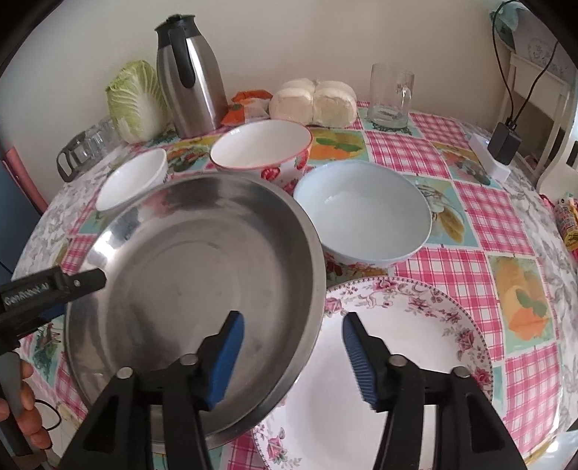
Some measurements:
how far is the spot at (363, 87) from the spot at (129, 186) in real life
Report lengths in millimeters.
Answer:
541 mm
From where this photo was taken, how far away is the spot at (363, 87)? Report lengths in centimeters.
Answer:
45.9 cm
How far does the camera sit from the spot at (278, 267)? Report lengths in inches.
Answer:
6.5 in
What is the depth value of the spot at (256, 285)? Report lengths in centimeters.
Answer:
16.3 cm
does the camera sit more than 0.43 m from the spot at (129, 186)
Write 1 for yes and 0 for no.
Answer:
0
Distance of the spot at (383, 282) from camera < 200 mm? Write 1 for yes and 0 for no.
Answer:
1
